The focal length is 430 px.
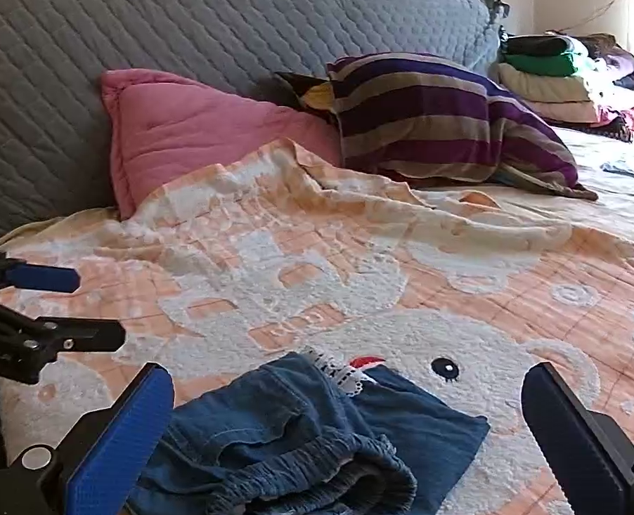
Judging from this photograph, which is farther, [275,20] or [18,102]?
[275,20]

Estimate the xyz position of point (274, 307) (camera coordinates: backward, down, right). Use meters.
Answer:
(-0.499, 0.058, -0.049)

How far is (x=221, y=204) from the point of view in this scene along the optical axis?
71.8 centimetres

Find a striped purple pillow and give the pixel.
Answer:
(436, 120)

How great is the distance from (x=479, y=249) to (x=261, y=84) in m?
0.679

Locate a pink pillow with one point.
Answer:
(197,134)

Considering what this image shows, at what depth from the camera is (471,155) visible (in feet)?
2.669

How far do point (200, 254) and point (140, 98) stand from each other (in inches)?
15.52

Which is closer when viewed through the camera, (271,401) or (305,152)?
(271,401)

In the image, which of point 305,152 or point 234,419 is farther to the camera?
point 305,152

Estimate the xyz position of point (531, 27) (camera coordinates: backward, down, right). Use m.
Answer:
(-2.352, -1.554, 1.418)

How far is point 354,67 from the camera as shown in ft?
2.818

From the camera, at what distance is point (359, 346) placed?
1.406 feet

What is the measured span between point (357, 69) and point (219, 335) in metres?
0.652

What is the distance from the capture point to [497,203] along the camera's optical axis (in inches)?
28.81

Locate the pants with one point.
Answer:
(303, 478)

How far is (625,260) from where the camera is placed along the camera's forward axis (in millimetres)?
536

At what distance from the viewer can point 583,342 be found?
40.3cm

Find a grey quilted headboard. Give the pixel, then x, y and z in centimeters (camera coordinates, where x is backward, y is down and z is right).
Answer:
(204, 22), at (-86.3, -53.5, -26.3)

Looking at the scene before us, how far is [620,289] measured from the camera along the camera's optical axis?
480 mm

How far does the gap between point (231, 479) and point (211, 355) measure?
0.685 feet
